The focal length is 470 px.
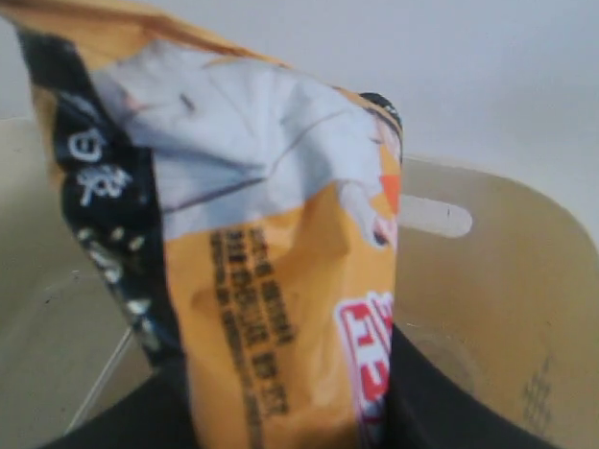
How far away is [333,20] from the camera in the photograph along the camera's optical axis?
304mm

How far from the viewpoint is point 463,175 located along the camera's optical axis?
25.5 centimetres

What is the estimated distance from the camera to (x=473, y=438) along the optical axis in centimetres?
8.0

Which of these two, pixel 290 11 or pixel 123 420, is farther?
pixel 290 11

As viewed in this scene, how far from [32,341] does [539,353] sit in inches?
13.18

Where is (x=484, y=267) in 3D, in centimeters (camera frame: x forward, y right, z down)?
(28.1, 10.8, 2.5)

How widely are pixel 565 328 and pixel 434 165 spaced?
0.326 feet

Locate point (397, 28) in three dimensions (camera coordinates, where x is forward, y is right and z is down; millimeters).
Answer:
(299, 63, -126)

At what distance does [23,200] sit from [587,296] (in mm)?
341

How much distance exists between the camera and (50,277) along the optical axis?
376 mm

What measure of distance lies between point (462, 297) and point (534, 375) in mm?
74

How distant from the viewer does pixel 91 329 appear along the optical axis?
0.361 m

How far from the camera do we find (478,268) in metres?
0.284

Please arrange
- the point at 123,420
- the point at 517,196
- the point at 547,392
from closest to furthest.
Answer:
the point at 123,420 < the point at 547,392 < the point at 517,196

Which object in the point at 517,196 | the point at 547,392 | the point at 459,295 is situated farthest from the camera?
the point at 459,295

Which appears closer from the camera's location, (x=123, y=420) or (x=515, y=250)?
(x=123, y=420)

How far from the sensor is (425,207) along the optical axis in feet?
0.907

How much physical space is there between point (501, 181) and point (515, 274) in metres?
0.055

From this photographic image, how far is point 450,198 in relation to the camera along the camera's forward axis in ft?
0.874

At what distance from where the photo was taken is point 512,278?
266 millimetres

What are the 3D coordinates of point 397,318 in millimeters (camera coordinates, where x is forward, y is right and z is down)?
(343, 70, 67)

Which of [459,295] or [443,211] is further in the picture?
[459,295]
